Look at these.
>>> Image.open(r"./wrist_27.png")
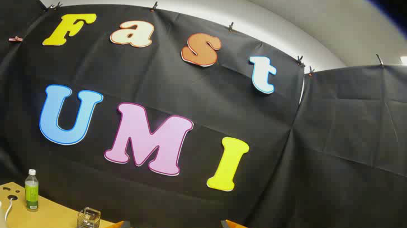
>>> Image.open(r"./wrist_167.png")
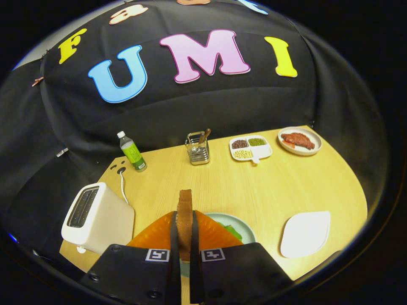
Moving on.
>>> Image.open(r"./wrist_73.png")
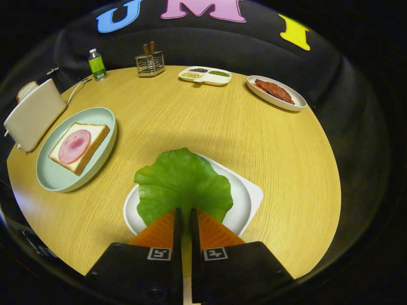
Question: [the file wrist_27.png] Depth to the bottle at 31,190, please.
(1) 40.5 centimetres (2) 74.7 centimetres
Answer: 1

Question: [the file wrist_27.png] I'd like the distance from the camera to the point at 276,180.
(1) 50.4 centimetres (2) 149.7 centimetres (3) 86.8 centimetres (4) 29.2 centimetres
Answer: 3

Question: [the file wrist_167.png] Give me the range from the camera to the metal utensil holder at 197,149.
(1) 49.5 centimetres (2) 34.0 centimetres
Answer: 1

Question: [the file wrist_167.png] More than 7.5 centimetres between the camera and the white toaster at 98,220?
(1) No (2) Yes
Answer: 2

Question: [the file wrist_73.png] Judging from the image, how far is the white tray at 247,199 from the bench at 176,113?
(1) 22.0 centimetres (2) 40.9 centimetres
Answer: 1

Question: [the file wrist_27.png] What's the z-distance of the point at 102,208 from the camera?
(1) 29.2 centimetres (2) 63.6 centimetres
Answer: 2

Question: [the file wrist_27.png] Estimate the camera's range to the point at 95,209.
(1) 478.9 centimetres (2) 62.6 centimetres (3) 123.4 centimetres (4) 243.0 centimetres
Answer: 2

